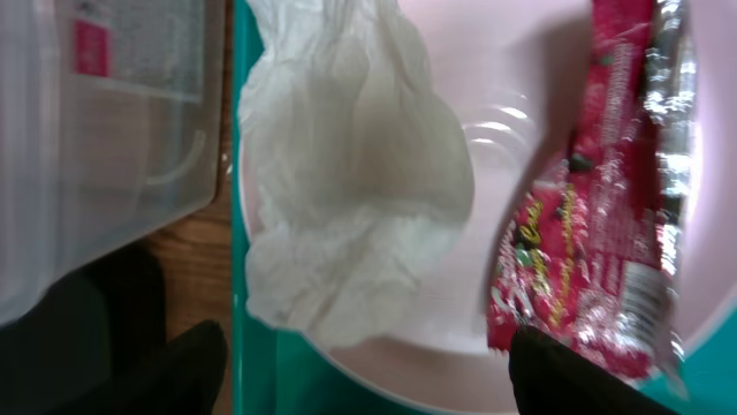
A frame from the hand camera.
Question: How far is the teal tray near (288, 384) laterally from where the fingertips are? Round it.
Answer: 4 centimeters left.

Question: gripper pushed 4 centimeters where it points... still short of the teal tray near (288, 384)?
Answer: yes

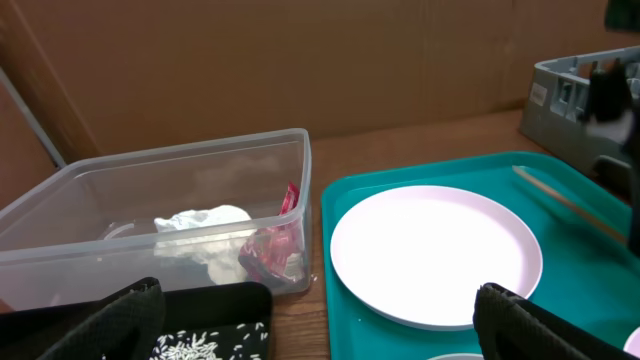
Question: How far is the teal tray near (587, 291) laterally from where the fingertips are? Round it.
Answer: 22 centimeters right.

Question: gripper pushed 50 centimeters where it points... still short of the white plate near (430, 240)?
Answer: no

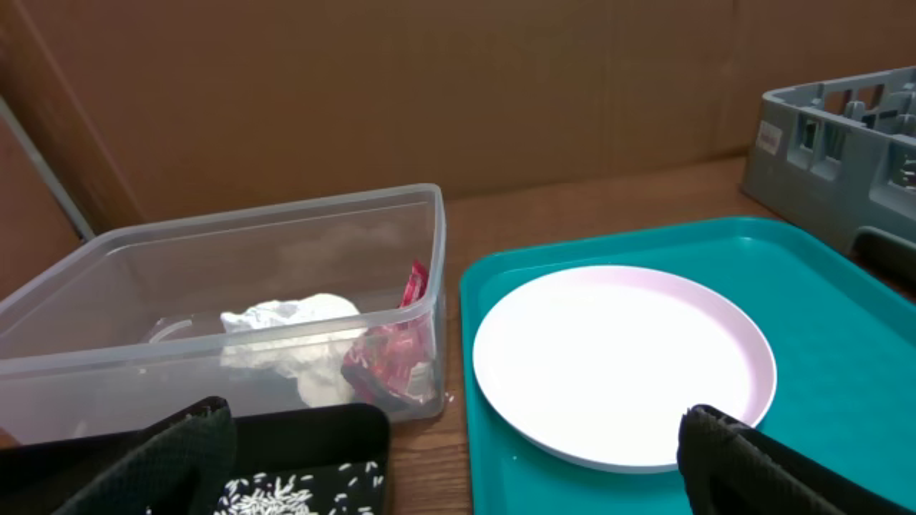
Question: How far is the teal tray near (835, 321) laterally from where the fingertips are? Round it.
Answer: 27 centimeters right.

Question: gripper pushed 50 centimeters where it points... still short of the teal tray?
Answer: no

